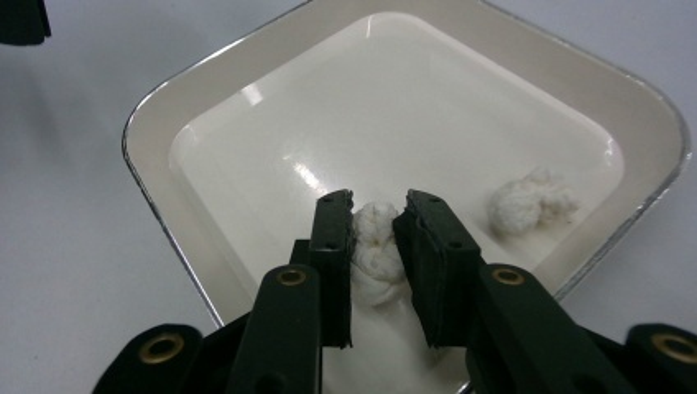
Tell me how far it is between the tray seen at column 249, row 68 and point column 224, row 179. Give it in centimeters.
About 5.5cm.

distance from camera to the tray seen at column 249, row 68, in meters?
About 0.158m.

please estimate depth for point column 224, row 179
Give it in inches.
About 5.4in.

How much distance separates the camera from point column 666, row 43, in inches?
About 5.9in.

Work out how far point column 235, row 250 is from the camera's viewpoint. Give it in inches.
About 4.7in.

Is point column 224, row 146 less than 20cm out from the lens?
Yep.

